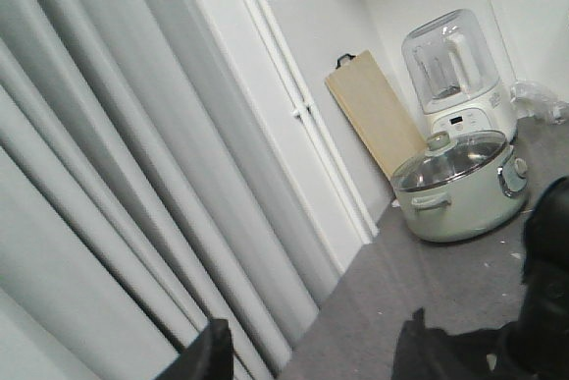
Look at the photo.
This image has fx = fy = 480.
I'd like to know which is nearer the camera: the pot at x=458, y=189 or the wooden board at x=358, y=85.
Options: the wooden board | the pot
the pot

